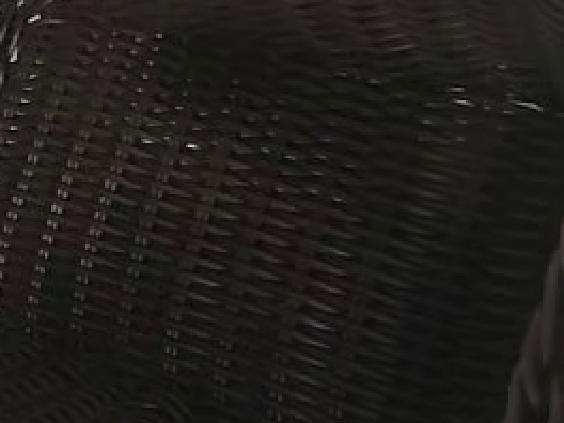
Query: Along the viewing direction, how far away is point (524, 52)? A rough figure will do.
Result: 12 inches
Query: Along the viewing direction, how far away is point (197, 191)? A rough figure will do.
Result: 15 inches
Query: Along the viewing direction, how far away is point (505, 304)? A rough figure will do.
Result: 13 inches
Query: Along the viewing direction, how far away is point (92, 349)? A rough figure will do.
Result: 15 inches
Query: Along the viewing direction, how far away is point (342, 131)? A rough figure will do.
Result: 14 inches
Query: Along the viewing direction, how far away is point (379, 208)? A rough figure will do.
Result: 14 inches
